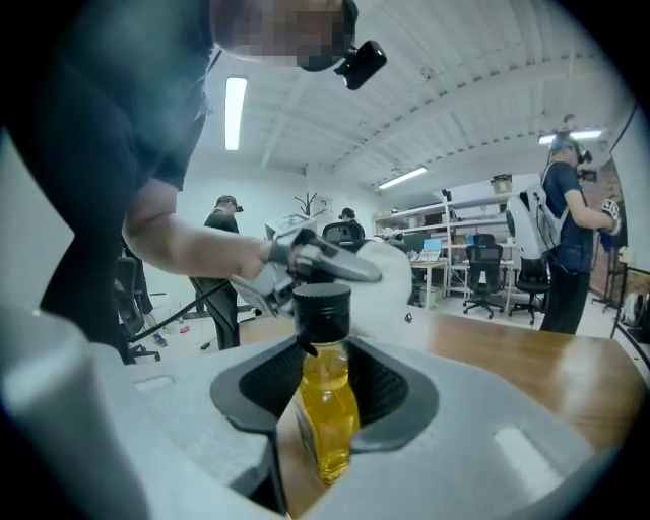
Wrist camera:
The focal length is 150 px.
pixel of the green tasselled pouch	no green tasselled pouch in view
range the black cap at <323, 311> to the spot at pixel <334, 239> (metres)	1.03
